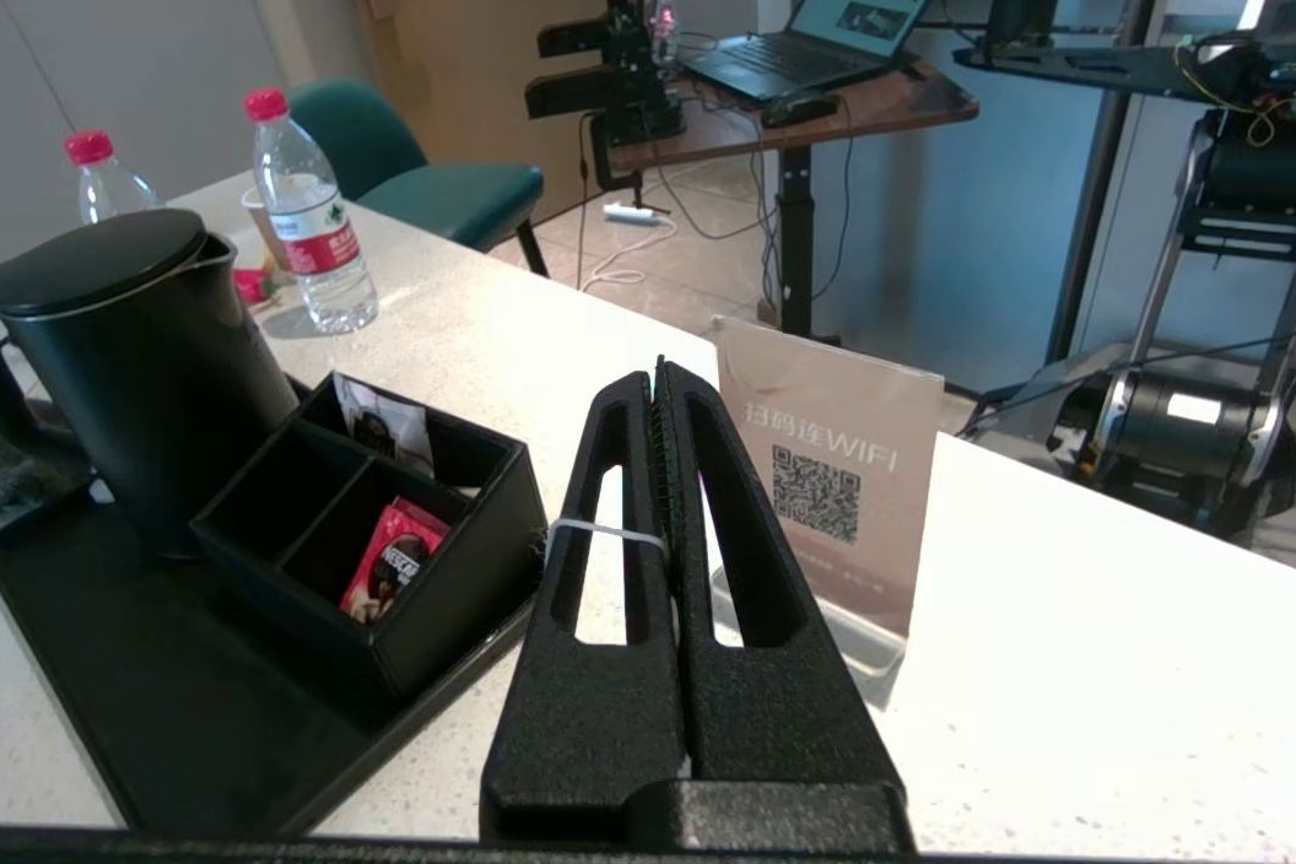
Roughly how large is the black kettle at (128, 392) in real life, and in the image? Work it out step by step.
Actual size ≈ 21.3 cm
Edges: (60, 237), (200, 555)
Size in the image = √((200 − 60)² + (555 − 237)²) = 347 px
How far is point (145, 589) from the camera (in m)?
0.51
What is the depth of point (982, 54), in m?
1.08
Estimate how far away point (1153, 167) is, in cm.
121.4
